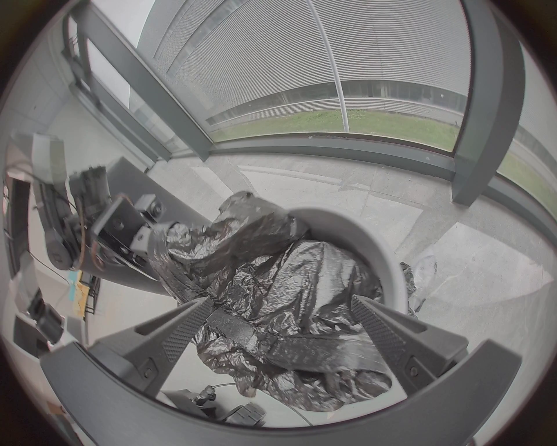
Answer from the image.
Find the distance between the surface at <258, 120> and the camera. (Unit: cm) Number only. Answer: 63.4
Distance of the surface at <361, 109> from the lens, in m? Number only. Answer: 0.360
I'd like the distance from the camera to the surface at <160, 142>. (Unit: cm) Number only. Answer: 167.8
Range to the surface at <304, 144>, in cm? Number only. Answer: 55.9
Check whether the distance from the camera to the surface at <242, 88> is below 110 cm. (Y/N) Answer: Y
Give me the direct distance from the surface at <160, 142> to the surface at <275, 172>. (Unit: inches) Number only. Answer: 87.5
